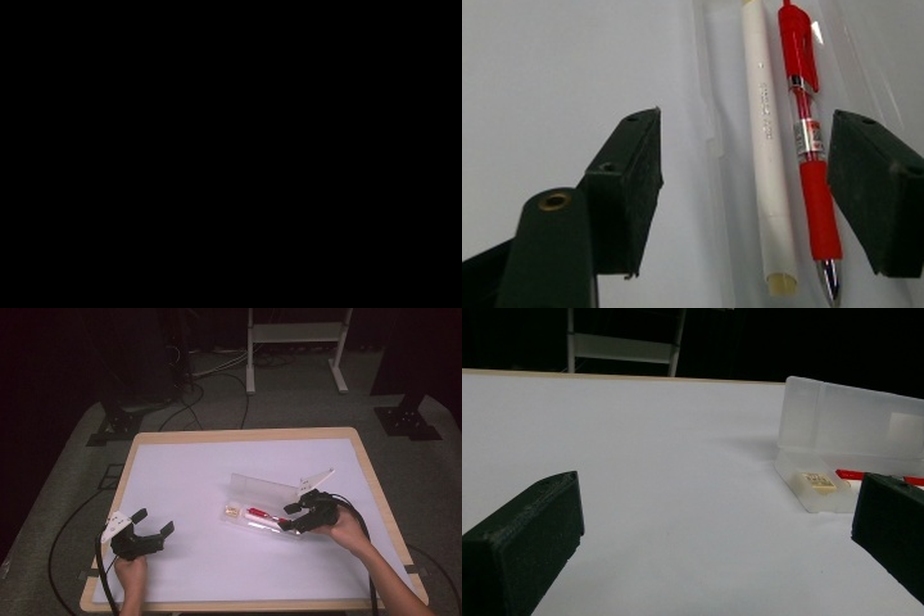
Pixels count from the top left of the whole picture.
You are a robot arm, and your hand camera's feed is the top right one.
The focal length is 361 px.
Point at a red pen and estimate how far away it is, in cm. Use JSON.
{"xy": [802, 100], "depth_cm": 16.6}
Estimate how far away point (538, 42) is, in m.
0.223
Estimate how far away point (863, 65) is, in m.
0.180
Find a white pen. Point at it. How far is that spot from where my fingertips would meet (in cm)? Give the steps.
Where the fingertips would meet: pixel (738, 130), depth ~ 11.2 cm
White pen: pixel (765, 116), depth ~ 16.2 cm
Forward = object depth - fingertip depth = 16.2 - 11.2 = 5.0 cm
Right of the fingertips ~ 1.6 cm
Down from the fingertips ~ -0.3 cm
Straight-line distance = sqrt(forward**2 + right**2 + down**2) = sqrt(5.0**2 + 1.6**2 + (-0.3)**2) = 5.3 cm
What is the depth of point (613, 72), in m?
0.204
